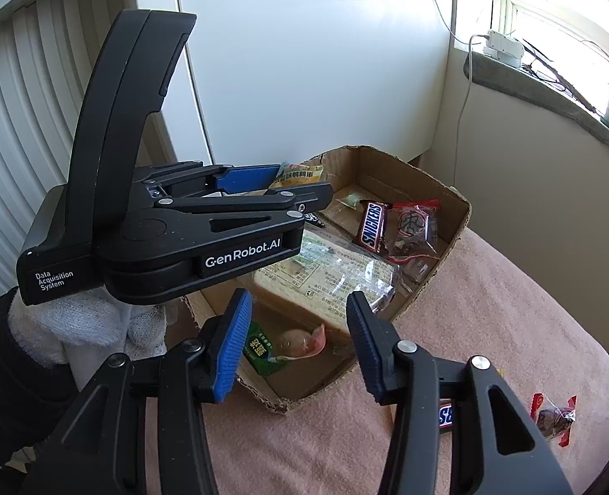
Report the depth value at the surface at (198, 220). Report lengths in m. 0.091 m
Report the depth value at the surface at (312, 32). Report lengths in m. 0.237 m
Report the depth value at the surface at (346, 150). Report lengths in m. 0.298 m
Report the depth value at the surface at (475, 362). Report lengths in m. 0.066 m
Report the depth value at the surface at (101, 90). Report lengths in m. 0.046 m
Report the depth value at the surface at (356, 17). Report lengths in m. 0.252 m
